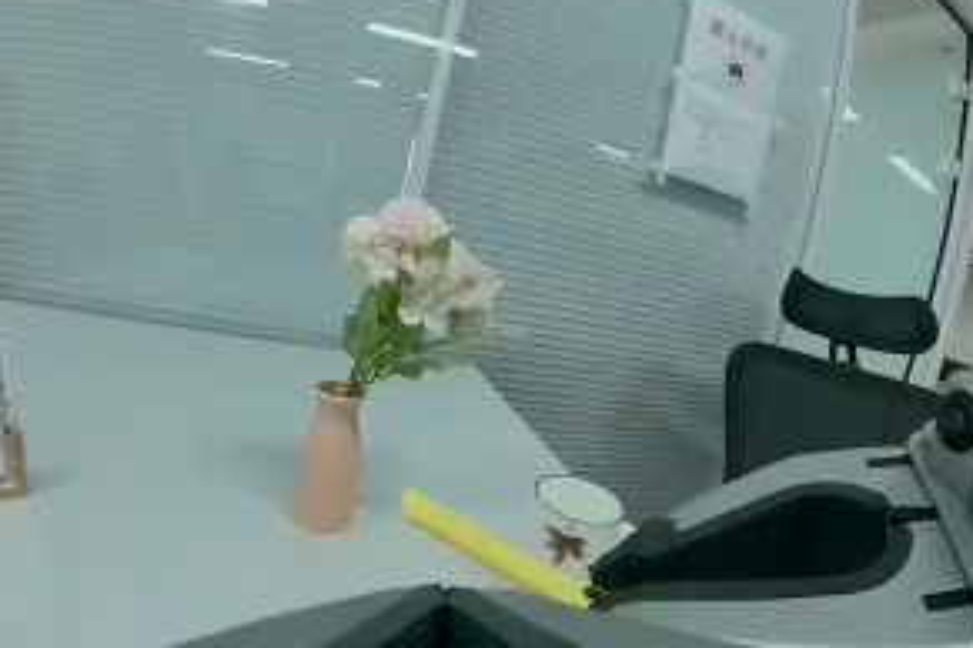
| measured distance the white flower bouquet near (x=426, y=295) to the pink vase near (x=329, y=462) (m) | 0.172 |
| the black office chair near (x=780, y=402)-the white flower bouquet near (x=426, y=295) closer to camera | white flower bouquet |
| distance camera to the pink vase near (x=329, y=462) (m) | 0.424 |
